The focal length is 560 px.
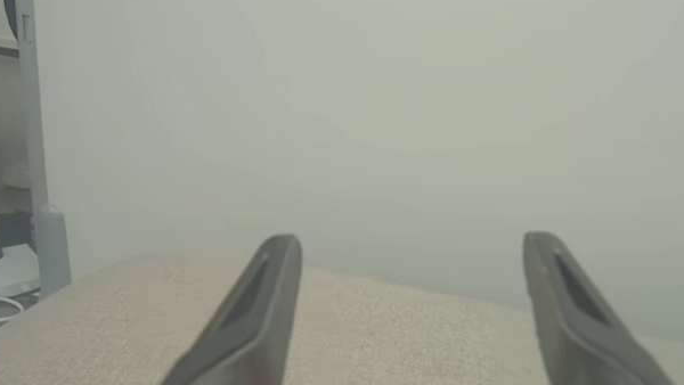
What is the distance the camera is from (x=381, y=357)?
1.212 ft

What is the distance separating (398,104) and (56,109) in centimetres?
45.3

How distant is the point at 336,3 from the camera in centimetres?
66.0

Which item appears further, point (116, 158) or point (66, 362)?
point (116, 158)

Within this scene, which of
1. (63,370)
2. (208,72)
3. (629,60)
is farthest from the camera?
(208,72)

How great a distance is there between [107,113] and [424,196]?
423 millimetres

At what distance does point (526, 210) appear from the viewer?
68.0cm

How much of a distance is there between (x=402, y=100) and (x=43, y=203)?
54.3 cm

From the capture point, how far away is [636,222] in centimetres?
65.2

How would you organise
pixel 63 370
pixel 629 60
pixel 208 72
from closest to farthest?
pixel 63 370 < pixel 629 60 < pixel 208 72

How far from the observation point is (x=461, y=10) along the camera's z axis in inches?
24.84

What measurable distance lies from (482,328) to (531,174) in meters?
0.308

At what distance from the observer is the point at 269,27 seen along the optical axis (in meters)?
0.686

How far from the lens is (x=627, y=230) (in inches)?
25.86

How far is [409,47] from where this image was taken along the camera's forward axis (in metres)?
0.655

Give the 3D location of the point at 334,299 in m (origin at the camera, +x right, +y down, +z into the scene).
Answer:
(-0.004, 0.084, 0.443)

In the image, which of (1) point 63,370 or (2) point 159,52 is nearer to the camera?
(1) point 63,370

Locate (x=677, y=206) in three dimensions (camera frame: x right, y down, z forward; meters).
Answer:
(0.412, 0.017, 0.635)

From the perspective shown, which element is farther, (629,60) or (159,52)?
(159,52)

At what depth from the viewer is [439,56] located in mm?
651

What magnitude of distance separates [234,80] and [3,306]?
718 millimetres

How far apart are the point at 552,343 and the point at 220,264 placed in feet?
1.399

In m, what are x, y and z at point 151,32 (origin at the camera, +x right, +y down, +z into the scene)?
(-0.228, -0.194, 0.722)
